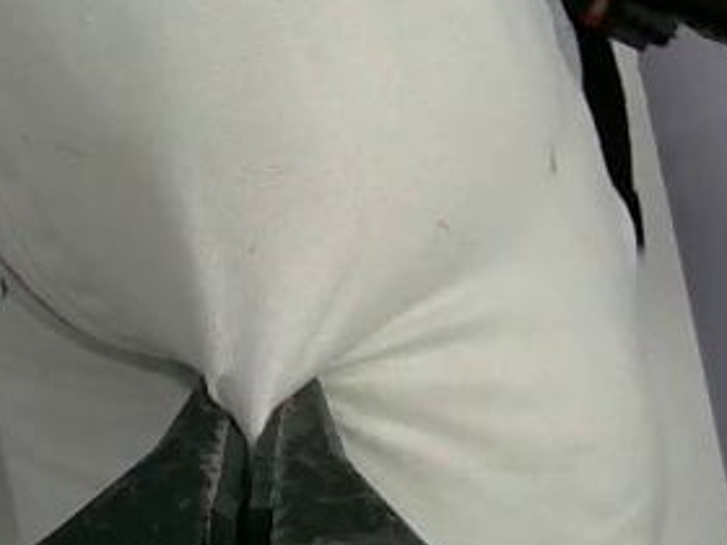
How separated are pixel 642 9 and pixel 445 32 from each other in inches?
15.45

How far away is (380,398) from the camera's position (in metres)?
0.157

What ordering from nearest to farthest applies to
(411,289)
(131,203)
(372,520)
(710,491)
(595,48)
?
(372,520), (131,203), (411,289), (595,48), (710,491)

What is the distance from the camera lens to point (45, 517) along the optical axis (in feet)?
0.549

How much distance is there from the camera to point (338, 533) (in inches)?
3.44

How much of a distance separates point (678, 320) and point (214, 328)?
81.2 centimetres

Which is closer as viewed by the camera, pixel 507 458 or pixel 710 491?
pixel 507 458

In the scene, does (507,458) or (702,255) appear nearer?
(507,458)

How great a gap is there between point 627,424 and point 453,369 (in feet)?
0.170

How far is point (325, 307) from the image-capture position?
5.72 inches

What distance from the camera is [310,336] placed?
0.141 meters

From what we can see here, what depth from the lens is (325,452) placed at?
10.9cm

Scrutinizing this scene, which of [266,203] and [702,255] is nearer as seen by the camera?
[266,203]

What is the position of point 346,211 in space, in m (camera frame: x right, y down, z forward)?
(-0.003, -0.009, 0.155)

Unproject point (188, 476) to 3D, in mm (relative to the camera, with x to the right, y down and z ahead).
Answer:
(-18, 20, 102)

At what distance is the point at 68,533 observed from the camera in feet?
0.286

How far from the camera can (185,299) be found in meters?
0.137

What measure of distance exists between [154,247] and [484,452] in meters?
0.067

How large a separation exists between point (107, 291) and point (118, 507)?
0.055 metres

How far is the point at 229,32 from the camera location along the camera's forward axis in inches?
6.01

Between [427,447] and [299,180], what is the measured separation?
4.7cm

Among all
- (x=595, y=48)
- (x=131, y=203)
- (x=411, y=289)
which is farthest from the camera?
(x=595, y=48)

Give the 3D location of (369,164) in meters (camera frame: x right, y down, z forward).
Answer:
(0.001, -0.017, 0.162)
